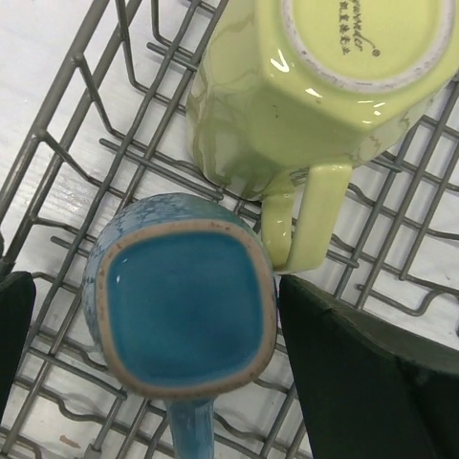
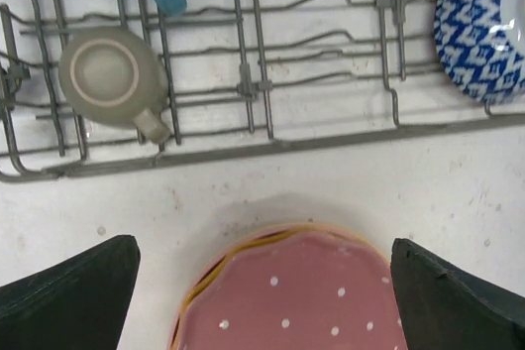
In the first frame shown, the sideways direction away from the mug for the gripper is left.
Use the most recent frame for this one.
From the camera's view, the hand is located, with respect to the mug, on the right.
